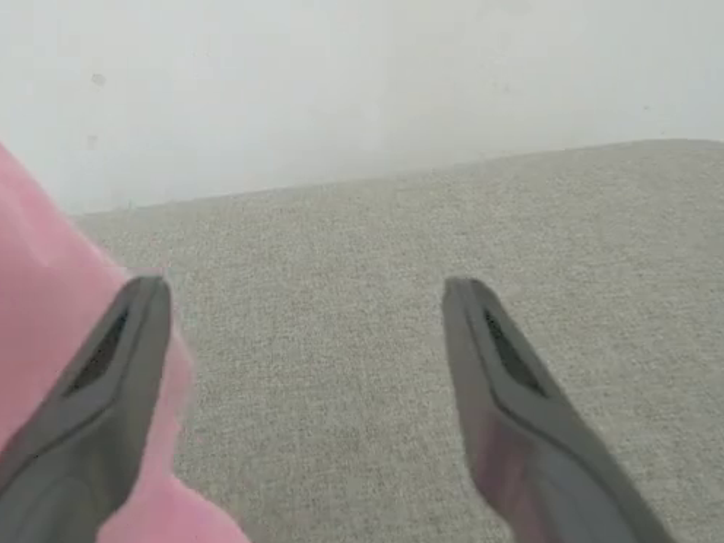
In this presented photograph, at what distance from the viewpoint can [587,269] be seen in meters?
0.358

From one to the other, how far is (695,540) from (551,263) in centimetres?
16.6

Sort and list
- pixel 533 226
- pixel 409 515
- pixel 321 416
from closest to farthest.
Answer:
pixel 409 515 → pixel 321 416 → pixel 533 226

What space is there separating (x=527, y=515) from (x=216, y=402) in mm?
216

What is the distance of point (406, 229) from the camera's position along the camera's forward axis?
40.5 centimetres

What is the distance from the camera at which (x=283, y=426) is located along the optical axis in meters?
0.271

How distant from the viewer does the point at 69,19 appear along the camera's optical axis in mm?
523

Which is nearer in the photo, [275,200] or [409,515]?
[409,515]

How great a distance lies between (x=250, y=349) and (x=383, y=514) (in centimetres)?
10.5

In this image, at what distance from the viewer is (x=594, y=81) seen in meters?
0.603

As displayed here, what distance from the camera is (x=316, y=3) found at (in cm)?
54.0

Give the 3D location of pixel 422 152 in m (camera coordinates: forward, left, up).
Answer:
(0.617, -0.051, 0.102)

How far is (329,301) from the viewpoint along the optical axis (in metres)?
0.343

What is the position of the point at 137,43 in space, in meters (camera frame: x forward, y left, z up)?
(0.538, 0.171, 0.175)

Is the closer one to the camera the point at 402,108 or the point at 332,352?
the point at 332,352

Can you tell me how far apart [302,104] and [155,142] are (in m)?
0.125

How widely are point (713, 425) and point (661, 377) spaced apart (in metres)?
0.028

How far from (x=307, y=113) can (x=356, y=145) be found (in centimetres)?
5.1

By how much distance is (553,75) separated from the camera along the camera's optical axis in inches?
23.46

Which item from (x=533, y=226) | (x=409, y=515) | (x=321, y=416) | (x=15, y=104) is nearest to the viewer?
(x=409, y=515)

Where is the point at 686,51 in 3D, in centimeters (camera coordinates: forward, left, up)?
(59.9, -26.5, 18.0)

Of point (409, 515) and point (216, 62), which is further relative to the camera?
point (216, 62)

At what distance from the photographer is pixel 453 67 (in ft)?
1.910
